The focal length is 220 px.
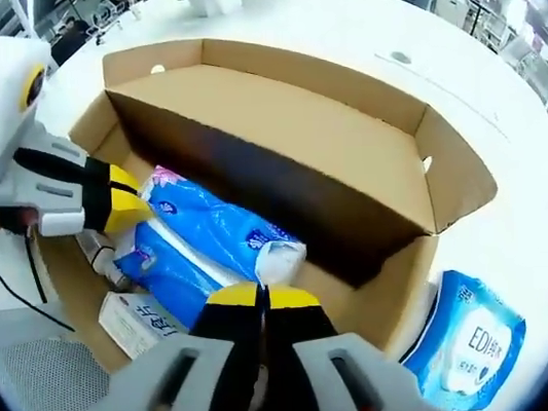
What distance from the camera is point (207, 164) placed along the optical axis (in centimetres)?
15.2

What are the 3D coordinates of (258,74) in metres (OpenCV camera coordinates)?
(-0.017, -0.158, 0.226)

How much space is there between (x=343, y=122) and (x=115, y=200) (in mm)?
176

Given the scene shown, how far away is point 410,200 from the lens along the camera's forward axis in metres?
0.093

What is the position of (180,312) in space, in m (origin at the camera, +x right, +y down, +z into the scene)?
(-0.056, 0.068, 0.113)

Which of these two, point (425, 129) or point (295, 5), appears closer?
point (425, 129)

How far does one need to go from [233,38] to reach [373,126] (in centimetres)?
31.7

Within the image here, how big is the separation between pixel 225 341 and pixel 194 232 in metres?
0.084

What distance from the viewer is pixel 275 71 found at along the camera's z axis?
0.706ft

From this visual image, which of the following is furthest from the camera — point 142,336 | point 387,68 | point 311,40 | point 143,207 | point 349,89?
point 311,40

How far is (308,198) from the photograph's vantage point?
116mm

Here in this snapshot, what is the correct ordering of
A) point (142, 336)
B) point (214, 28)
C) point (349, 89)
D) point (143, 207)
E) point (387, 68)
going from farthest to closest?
point (214, 28) > point (387, 68) > point (349, 89) > point (143, 207) > point (142, 336)

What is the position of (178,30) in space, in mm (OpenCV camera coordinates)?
(-235, -434, 367)

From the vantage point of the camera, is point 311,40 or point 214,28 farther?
point 214,28

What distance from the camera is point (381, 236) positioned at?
0.104m

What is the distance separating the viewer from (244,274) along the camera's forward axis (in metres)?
0.118

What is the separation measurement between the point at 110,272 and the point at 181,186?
11.0cm

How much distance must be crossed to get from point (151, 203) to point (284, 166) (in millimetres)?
108

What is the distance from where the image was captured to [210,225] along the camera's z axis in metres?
0.132

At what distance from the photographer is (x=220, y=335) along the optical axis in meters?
0.064

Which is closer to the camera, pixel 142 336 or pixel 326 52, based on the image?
pixel 142 336

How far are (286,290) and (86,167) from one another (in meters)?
0.156

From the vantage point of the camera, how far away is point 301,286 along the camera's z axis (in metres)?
0.156
